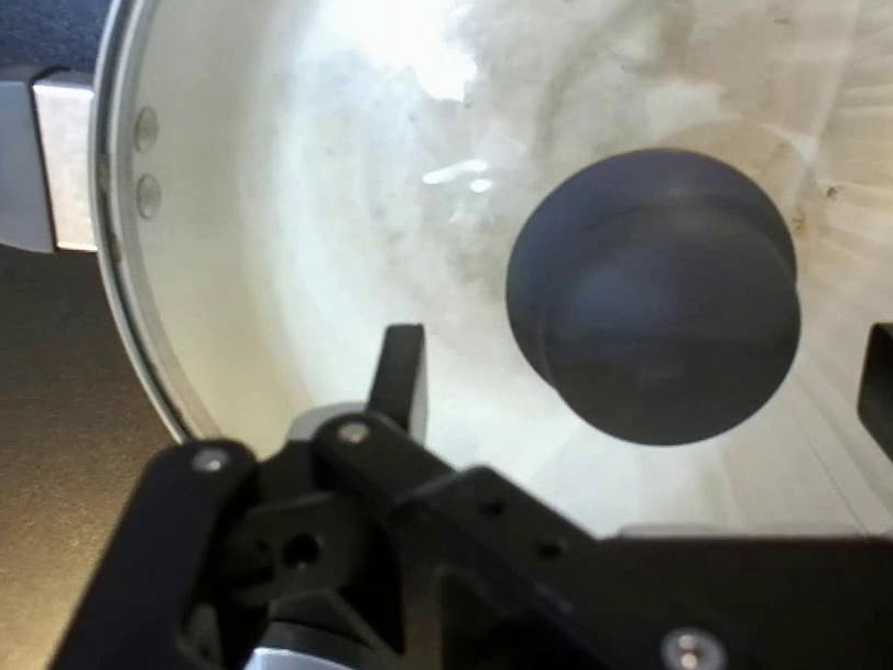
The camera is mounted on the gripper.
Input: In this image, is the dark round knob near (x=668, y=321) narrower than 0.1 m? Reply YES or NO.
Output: YES
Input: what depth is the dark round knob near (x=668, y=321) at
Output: About 16.1 cm.
